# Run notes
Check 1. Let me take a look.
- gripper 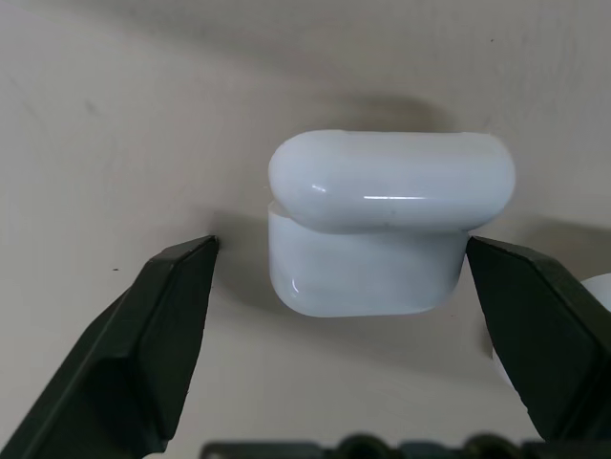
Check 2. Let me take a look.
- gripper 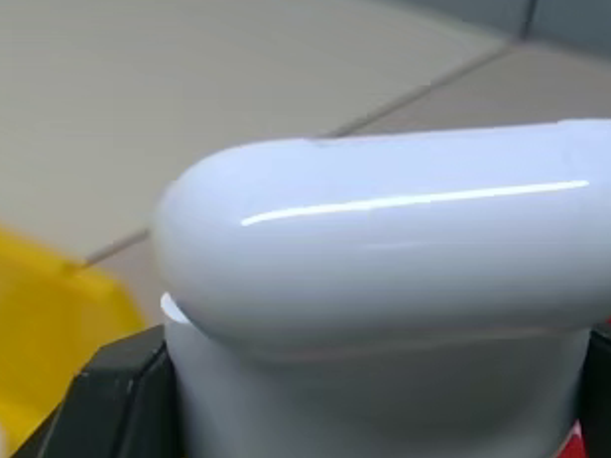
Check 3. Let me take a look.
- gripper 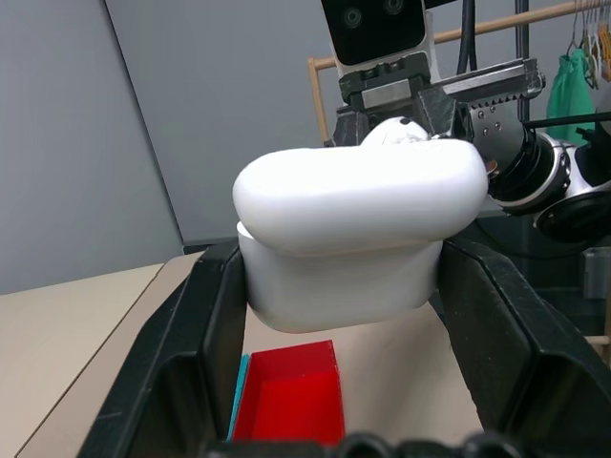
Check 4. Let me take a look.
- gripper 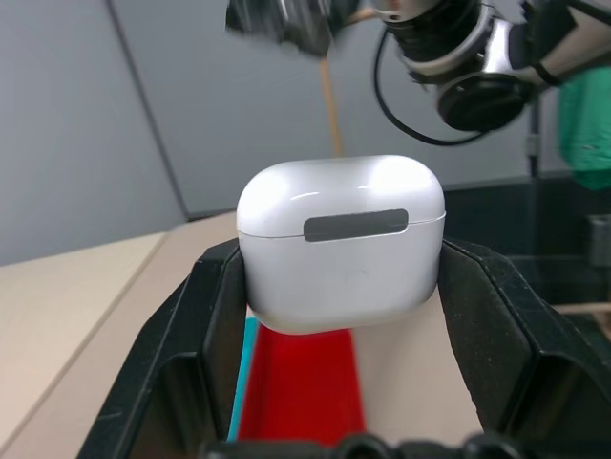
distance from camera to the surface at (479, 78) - 286 mm
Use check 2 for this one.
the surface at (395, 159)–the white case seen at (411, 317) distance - 15 mm
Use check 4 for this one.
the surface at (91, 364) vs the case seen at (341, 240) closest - The case seen at (341, 240)
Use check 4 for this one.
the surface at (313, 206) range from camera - 84 mm
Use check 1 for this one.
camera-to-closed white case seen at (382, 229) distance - 77 mm
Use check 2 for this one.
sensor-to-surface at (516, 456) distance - 90 mm
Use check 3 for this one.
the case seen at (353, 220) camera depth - 69 mm
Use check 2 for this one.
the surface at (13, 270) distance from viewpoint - 258 mm
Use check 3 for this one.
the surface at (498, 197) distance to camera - 310 mm
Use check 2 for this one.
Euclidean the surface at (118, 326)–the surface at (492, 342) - 177 mm
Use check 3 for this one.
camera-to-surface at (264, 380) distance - 339 mm
